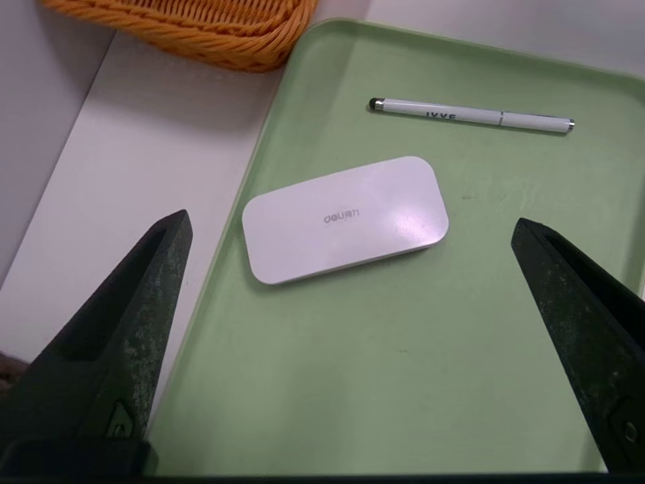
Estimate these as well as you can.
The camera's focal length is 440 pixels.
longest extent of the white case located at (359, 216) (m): 0.13
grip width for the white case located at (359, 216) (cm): 6
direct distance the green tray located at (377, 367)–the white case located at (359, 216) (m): 0.10
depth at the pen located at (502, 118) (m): 0.30
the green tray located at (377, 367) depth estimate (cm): 28
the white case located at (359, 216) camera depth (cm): 27
